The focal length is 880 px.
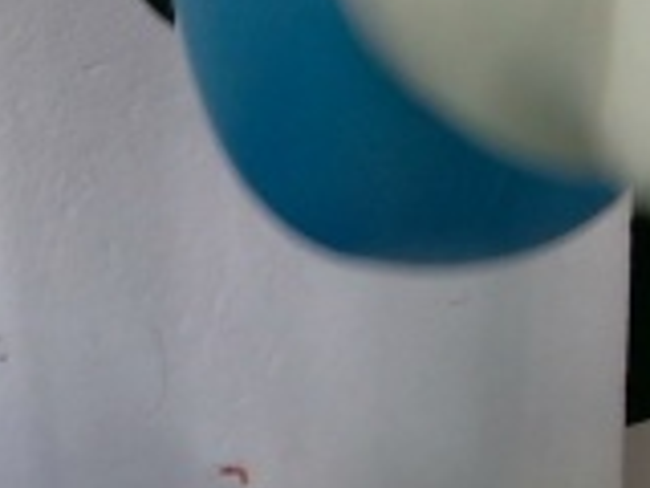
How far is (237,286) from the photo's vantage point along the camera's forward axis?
303 millimetres

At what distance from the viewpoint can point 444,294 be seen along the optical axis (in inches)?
12.37

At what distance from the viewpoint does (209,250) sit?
0.979ft

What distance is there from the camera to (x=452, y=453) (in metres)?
0.33

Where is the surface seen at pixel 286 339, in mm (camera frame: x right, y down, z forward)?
(-14, 34, 310)

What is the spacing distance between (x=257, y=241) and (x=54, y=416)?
96mm

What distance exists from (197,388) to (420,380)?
0.264 feet

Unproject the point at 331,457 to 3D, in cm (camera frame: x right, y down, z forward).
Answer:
(0.1, 7.9, 32.4)

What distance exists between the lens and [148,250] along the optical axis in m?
0.29

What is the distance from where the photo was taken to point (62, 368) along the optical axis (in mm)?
301

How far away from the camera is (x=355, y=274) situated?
0.31m

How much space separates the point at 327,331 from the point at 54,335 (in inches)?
3.73

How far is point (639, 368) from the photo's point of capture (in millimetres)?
428

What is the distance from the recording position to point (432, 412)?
326mm

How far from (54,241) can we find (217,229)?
0.179ft

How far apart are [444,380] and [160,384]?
4.04 inches

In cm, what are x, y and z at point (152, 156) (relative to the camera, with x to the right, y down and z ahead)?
(-5.7, -2.9, 28.8)
